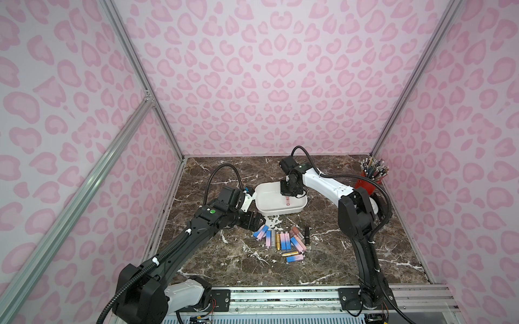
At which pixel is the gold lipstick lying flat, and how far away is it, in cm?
(292, 253), 85.3 cm
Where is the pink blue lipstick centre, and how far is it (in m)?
(285, 243), 0.876 m
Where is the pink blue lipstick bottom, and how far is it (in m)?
(299, 257), 0.840 m
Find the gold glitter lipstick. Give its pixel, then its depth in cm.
(278, 234), 90.9 cm
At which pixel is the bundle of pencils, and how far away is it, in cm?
(375, 170), 92.3 cm
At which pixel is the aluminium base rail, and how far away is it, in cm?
(314, 302), 74.9 cm
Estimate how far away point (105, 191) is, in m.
0.72
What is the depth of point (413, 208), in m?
0.96
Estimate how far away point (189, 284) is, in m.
0.61
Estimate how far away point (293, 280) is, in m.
0.80
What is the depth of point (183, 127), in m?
1.12
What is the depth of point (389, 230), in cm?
92.3
